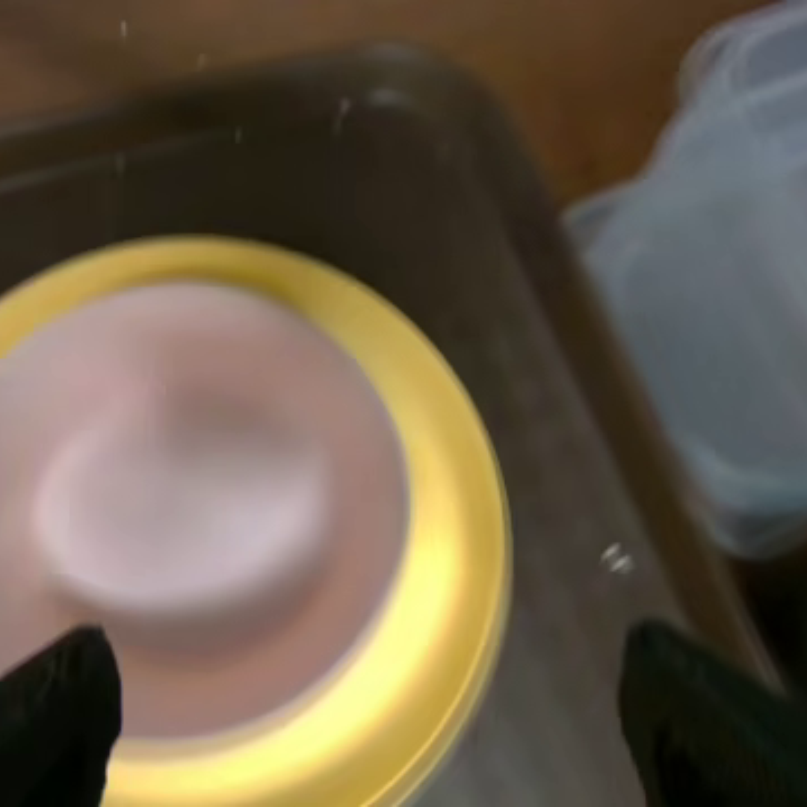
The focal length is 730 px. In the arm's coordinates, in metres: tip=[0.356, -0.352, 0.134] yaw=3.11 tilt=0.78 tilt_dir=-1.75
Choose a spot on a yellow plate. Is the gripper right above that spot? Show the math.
Yellow plate: pixel (353, 752)
Where the gripper would land: (289, 646)
Error right in the image ≈ 0.020 m
Error up in the image ≈ -0.030 m
Image right, in the arm's axes = (cos(yaw), sin(yaw)) = (cos(3.11), sin(3.11)) = (-1.000, 0.032)
Image up, in the arm's axes = (-sin(yaw), cos(yaw)) = (-0.032, -1.000)
Move = error right * image right + error up * image up = 0.020 * (-1.000, 0.032) + (-0.030) * (-0.032, -1.000) = (-0.019, 0.031) m
New position = tip + move = (0.356, -0.352) + (-0.019, 0.031) = (0.337, -0.321) m
Distance to move = sqrt((-0.019)^2 + 0.031^2) = 0.036 m
Lined up (within 0.02 m)? 0.036 >= 0.02, so no
